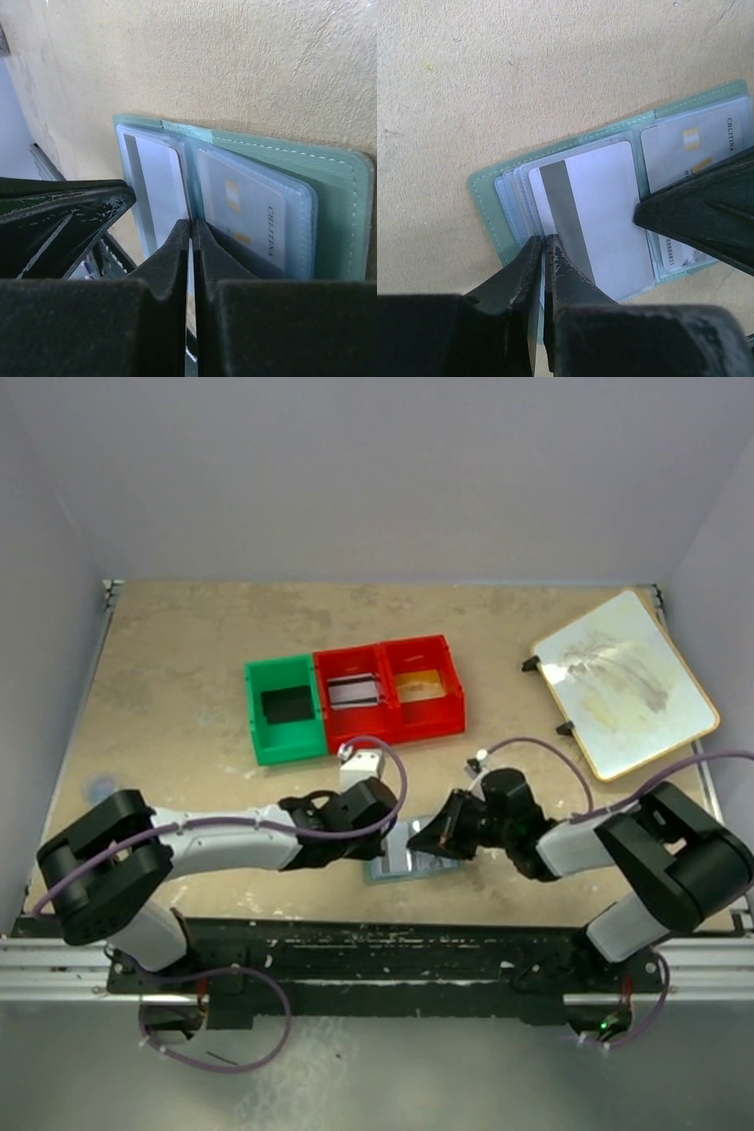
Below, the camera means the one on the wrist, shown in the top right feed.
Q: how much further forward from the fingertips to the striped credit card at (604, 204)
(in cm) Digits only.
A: 2.0
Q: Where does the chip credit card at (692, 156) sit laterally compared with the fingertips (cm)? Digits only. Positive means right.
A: 8.1
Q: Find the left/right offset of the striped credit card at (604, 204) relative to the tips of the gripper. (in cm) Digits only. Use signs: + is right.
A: 3.0
